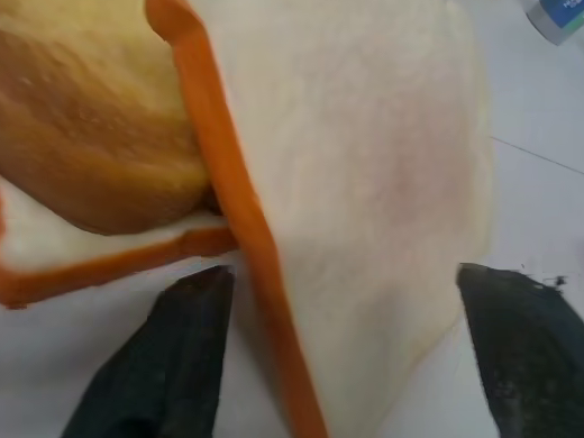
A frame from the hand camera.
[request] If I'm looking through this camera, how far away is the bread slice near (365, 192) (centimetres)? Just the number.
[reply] 12
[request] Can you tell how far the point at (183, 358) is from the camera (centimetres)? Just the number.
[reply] 7
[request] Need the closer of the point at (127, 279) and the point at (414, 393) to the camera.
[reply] point at (127, 279)
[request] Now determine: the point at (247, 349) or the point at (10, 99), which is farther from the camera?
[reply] point at (247, 349)
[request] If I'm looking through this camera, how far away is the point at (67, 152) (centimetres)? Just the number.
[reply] 9
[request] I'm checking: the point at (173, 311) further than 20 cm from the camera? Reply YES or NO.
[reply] NO
